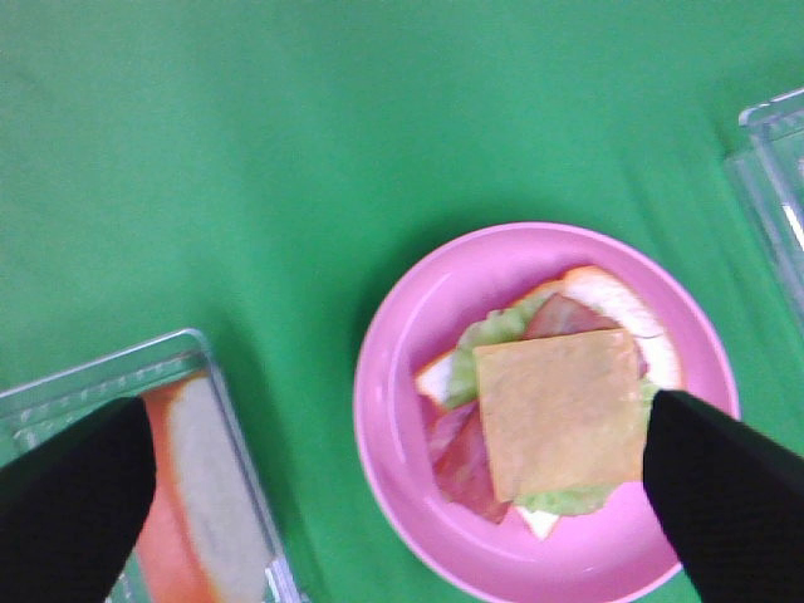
**Question:** lateral delta fingertips to the plate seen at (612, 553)
**Answer:** right: 11.9 cm

**Question:** distance camera the plate
**Answer:** about 34.3 cm

